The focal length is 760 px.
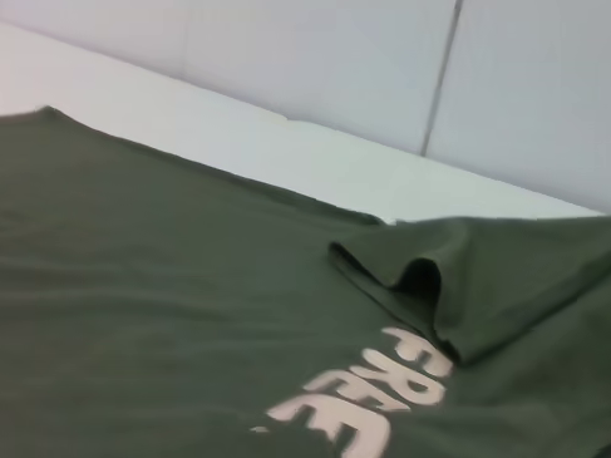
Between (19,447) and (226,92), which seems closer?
(19,447)

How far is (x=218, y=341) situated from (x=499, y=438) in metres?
0.156

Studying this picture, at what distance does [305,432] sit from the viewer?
354 mm

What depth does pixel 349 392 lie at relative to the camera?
0.395 m

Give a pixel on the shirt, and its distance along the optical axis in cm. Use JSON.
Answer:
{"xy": [123, 331], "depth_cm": 41.6}

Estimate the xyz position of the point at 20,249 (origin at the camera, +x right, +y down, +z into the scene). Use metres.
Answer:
(-0.180, 0.013, 0.492)

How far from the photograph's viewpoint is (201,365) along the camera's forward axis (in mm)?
394

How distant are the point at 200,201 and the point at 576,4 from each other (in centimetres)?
48.2

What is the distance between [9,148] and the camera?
677 millimetres

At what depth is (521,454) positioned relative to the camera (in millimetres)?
367

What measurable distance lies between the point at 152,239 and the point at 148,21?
650 mm

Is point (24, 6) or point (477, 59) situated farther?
point (24, 6)

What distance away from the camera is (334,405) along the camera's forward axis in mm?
378

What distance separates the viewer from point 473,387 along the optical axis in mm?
421

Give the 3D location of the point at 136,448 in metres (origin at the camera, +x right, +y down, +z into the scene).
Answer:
(-0.071, 0.093, 0.326)

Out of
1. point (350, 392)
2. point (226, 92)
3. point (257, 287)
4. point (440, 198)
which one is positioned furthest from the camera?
point (226, 92)

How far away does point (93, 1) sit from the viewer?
3.771ft

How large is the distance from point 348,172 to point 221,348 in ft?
1.379
